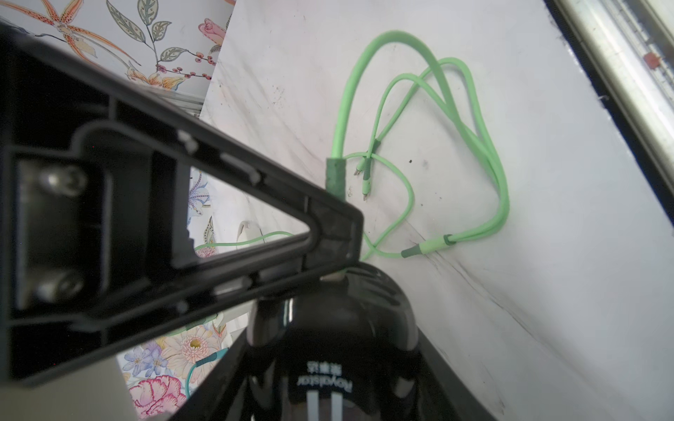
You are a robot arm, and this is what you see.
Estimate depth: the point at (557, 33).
126 mm.
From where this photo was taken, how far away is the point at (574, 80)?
121 mm.
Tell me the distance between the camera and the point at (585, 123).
119 mm.
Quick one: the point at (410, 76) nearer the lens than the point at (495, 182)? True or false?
False.
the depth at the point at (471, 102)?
157 mm.
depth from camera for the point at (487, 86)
151 mm.
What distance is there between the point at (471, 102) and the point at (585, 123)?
57 mm.
